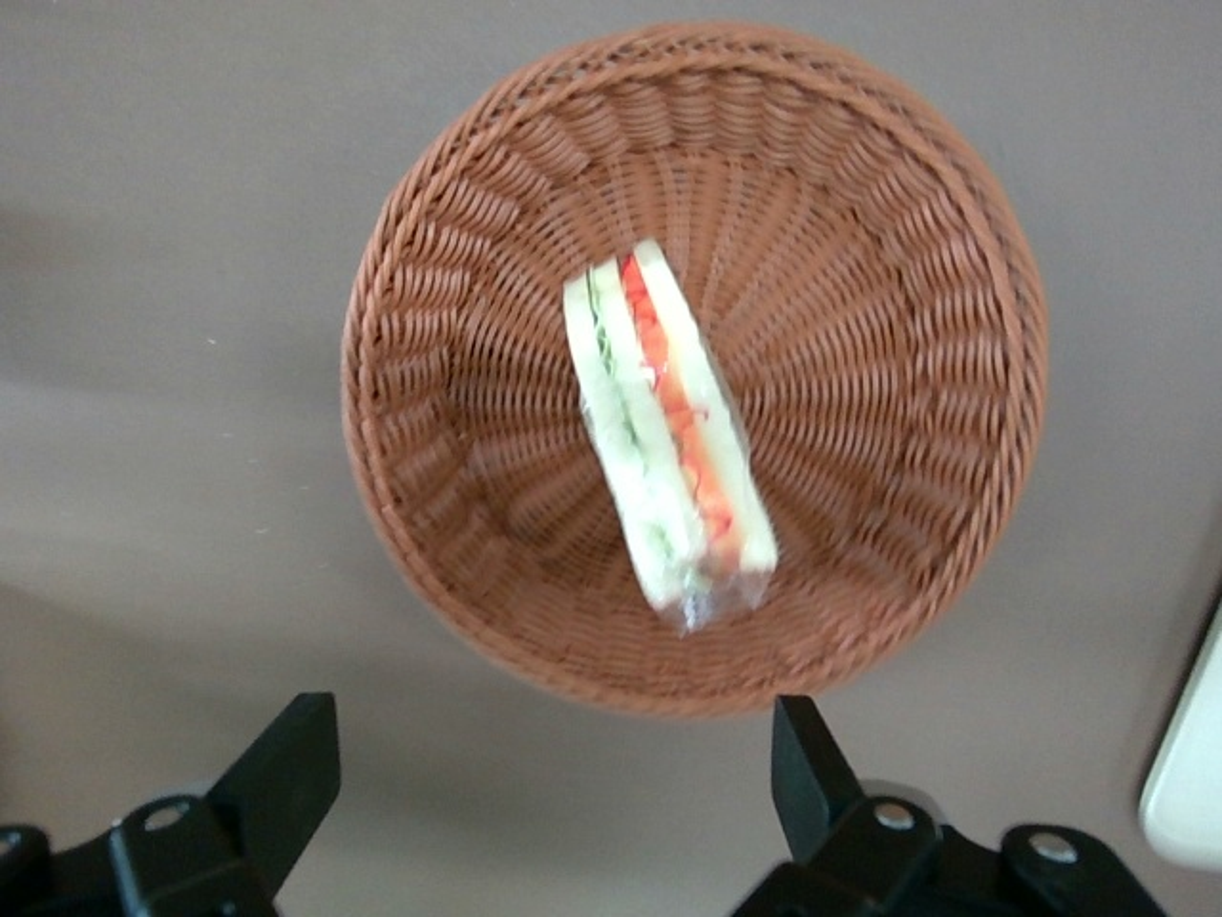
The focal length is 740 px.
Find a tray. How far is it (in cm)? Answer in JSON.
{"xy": [1188, 765], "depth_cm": 40.9}
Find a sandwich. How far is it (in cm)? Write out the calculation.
Pixel: (669, 449)
Opposite edges: (600, 459), (736, 413)
Size in the image = √((736 - 600)² + (459 - 413)²) = 144 px
Real size ≈ 5.4 cm
Distance = focal length · real size / size in the image = 740 · 5.4 / 144 = 27.8 cm
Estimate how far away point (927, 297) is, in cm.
32.6
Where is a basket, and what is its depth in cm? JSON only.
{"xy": [478, 574], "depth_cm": 35.5}
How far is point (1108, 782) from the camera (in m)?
0.417
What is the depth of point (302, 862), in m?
0.448
